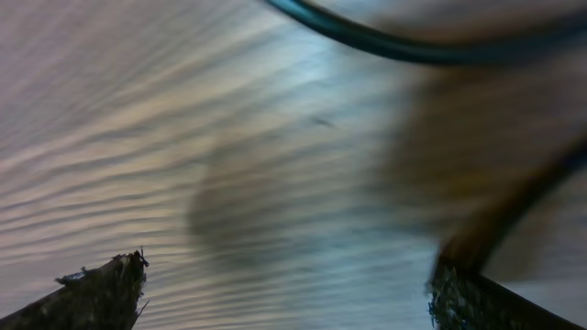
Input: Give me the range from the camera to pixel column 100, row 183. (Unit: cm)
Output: Around 12.7 cm.
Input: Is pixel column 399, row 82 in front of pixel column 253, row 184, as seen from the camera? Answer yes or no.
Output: Yes.
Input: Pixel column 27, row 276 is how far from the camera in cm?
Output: Around 17.3 cm.
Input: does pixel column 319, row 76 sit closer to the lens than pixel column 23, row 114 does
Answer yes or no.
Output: Yes.
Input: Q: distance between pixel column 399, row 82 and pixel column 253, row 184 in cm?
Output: Around 5.7 cm.
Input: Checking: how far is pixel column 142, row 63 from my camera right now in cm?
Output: Around 10.0 cm.
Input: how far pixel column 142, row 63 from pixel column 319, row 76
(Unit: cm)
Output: Around 6.1 cm.
